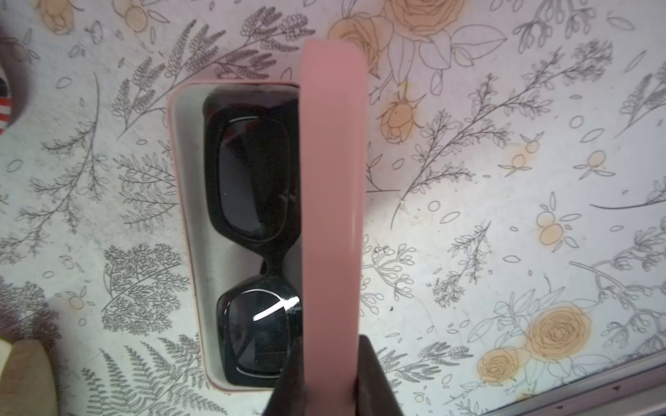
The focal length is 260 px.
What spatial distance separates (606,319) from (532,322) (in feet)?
0.163

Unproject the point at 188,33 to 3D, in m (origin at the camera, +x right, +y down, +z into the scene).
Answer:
(-0.075, -0.084, 0.132)

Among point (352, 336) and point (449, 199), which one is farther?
point (449, 199)

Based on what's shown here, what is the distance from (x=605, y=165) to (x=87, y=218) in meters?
0.291

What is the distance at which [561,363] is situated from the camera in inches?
7.25

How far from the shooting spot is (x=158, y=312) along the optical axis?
0.158m

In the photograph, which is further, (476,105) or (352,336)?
(476,105)

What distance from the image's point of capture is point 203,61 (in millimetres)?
135

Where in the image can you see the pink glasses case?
(333,220)

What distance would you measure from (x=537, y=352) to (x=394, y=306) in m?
0.109

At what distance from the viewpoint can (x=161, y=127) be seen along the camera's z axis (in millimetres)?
140

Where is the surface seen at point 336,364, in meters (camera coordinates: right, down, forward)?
(0.001, 0.037, 0.065)

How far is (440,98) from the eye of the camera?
0.134 metres

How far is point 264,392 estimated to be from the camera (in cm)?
17.7

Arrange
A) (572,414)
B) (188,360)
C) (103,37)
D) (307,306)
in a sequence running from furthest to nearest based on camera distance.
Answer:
(572,414), (188,360), (103,37), (307,306)

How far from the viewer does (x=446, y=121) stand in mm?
137

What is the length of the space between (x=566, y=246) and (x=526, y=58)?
10.5cm

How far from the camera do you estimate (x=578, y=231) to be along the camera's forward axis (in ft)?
0.505
